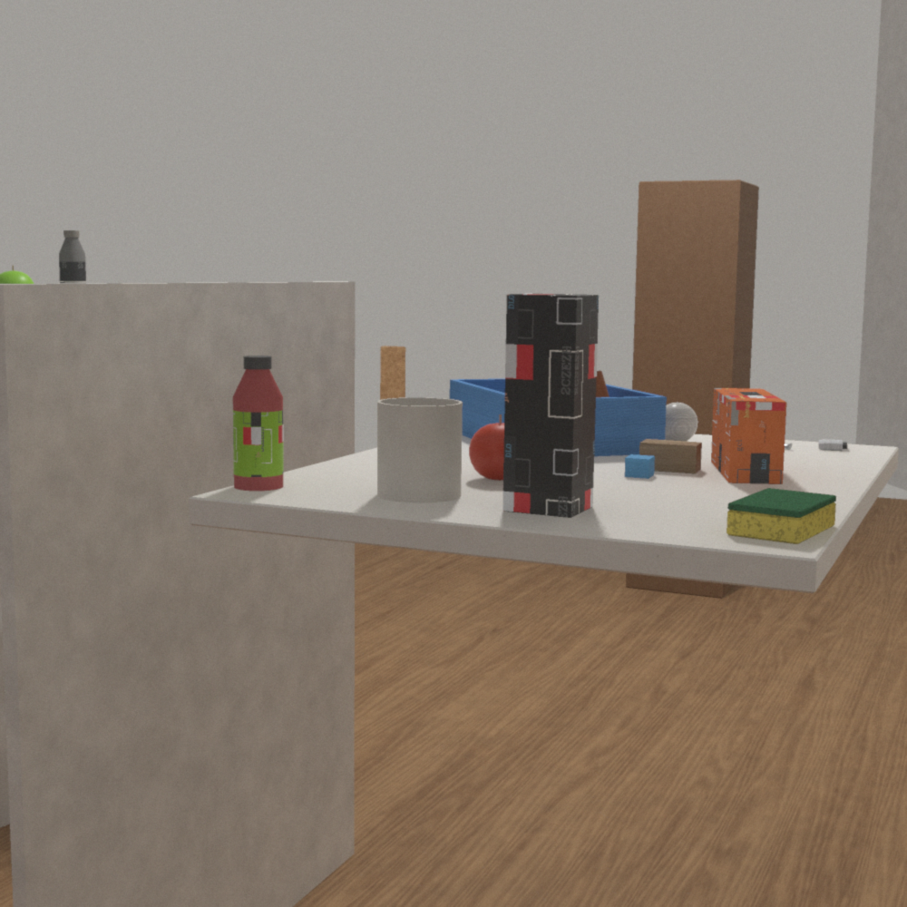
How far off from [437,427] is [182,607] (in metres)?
0.589

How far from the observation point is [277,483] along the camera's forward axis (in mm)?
1363

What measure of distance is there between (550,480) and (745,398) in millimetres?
339

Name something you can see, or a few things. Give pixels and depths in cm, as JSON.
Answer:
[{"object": "plug", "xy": [832, 444], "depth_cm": 171.3}]

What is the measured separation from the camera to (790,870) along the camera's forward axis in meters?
2.182

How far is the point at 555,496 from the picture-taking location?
122.9cm

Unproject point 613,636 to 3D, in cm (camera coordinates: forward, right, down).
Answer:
(357.0, 44.8, 51.2)

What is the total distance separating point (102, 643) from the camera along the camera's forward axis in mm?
1558

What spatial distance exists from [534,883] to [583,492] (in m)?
1.103

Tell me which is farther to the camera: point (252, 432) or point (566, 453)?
point (252, 432)

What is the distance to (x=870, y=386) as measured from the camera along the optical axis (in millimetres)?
6391

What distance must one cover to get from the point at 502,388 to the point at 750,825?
102.7 cm

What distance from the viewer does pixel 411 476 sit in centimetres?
129.2

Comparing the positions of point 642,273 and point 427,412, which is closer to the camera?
point 427,412

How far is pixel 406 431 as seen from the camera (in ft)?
4.222

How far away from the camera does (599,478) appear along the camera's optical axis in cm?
146.3

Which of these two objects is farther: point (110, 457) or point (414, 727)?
point (414, 727)

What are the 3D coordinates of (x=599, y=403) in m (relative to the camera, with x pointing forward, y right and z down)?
(1.627, 0.187, -0.064)
